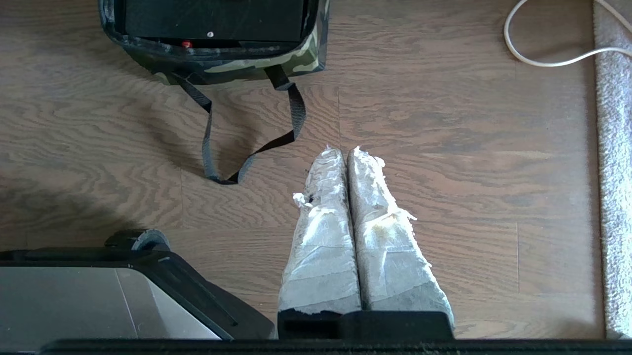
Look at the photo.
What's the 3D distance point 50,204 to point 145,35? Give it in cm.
41.0
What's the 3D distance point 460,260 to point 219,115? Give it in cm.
52.3
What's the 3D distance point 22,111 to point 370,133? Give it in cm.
67.9
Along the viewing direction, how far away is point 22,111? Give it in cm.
61.2
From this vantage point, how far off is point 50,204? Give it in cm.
61.1
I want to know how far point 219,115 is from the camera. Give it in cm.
59.7
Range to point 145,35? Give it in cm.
45.2
